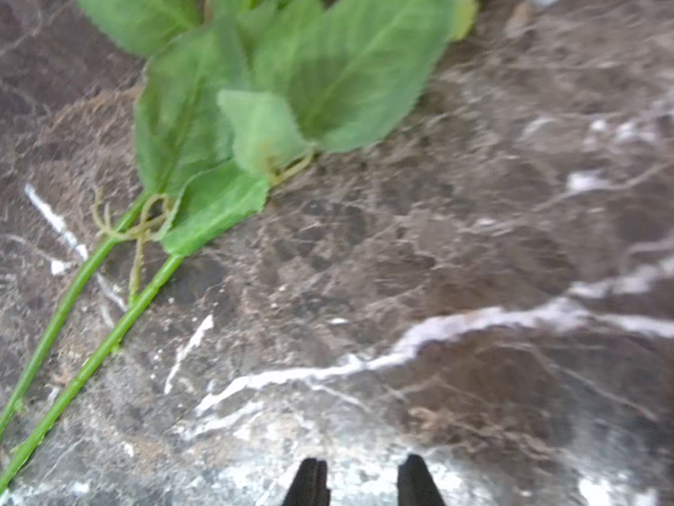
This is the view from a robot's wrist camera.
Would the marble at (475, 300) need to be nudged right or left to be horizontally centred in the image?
Left.
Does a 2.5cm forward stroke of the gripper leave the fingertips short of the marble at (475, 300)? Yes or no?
Yes.
